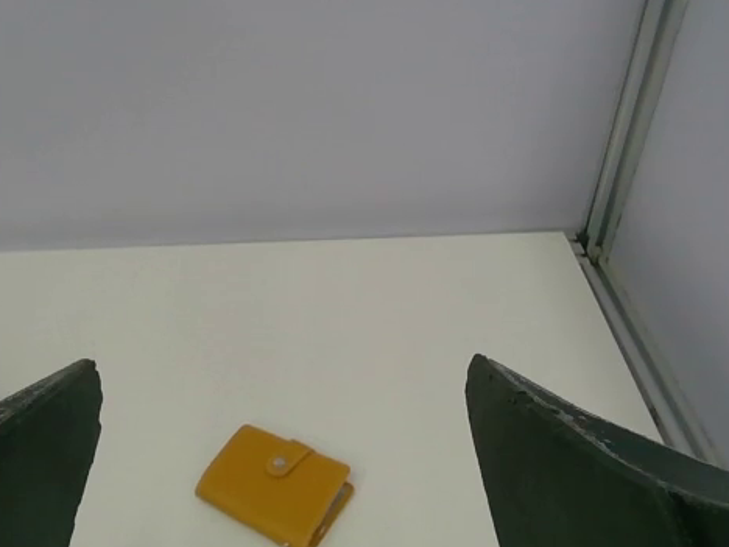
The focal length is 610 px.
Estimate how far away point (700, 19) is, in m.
0.540
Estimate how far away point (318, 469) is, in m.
0.484
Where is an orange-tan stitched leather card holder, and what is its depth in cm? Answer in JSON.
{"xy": [271, 482], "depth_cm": 47.9}
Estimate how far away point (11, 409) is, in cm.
10.5
